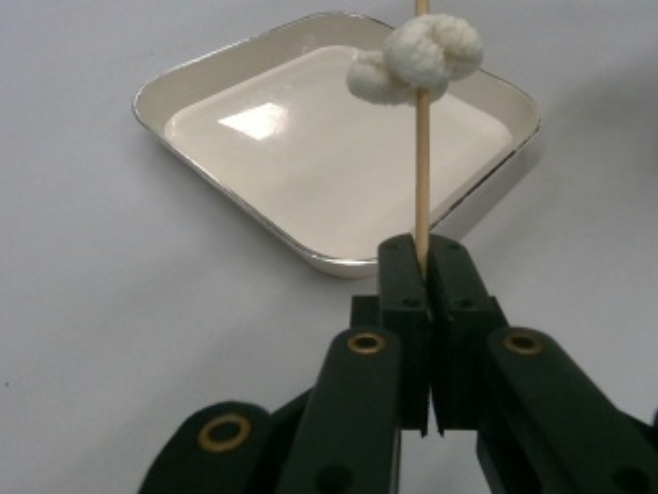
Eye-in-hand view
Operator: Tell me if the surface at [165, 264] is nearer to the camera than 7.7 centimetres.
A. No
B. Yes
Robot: A
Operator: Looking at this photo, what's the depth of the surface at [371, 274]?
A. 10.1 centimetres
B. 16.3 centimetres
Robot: B
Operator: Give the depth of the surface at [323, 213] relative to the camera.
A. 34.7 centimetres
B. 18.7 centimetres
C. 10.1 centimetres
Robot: B
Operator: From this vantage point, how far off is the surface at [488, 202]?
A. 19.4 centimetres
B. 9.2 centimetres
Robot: A
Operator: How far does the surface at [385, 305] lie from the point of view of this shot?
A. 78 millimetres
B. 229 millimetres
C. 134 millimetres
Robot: A
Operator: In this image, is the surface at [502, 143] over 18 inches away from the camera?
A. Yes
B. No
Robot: B
